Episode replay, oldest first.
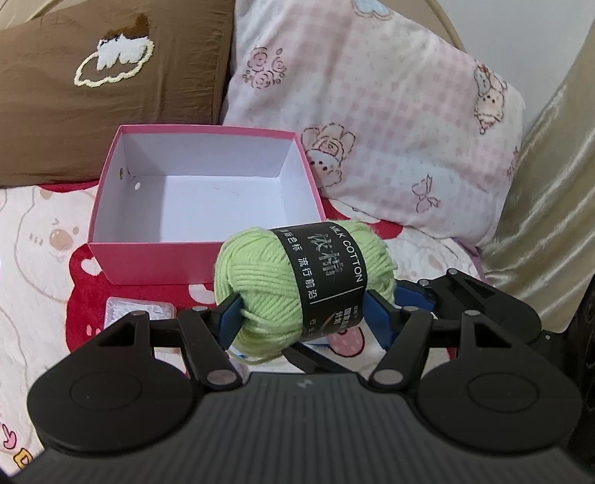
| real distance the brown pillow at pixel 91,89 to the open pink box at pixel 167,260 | 12.2in. |
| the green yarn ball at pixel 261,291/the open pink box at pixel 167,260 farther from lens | The open pink box. |
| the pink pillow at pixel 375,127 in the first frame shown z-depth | 18.1in. |
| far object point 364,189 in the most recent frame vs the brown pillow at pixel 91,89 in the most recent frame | Point 364,189 in the most recent frame. |
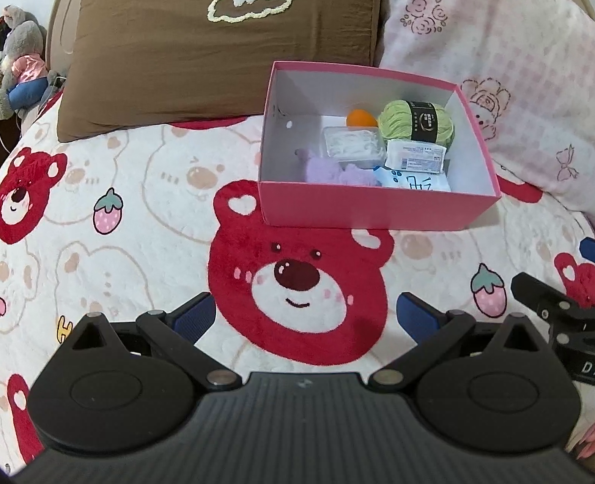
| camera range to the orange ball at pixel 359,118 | 15.1in. |
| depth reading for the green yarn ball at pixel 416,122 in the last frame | 13.6in. |
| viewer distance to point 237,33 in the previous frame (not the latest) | 13.6in. |
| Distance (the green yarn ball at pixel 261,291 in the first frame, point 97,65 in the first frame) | 17.4in. |
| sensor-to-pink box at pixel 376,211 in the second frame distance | 12.1in. |
